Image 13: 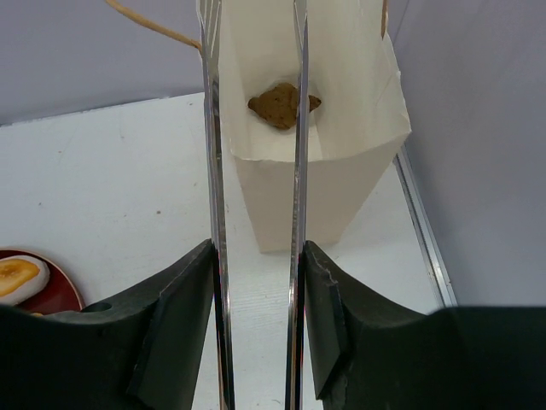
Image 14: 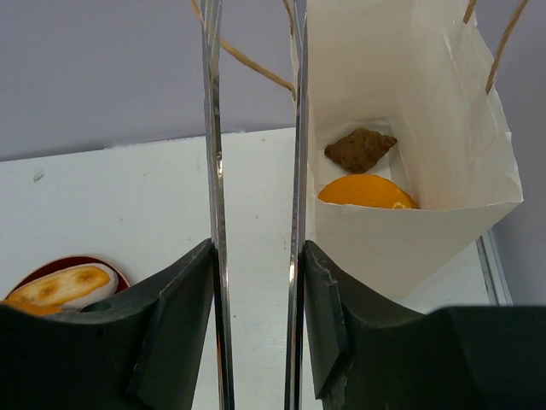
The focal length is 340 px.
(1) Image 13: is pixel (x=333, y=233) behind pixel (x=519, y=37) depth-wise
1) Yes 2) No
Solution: 1) Yes
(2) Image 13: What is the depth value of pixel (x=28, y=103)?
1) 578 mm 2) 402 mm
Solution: 1) 578 mm
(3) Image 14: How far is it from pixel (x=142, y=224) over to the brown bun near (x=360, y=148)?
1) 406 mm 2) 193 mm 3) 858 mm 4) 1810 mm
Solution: 1) 406 mm
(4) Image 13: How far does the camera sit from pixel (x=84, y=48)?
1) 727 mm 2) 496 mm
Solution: 2) 496 mm
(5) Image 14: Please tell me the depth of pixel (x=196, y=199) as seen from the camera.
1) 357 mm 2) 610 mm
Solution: 2) 610 mm
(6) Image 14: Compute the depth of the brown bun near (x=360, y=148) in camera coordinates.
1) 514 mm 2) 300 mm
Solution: 1) 514 mm
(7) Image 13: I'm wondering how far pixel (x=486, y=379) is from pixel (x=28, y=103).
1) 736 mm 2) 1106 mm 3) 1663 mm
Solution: 1) 736 mm
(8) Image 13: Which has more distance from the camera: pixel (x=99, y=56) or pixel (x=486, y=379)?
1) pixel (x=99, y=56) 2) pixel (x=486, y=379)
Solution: 1) pixel (x=99, y=56)
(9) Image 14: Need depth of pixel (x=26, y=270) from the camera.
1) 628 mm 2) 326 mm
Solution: 1) 628 mm
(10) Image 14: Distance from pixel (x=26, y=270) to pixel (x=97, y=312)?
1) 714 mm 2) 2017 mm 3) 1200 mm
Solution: 1) 714 mm
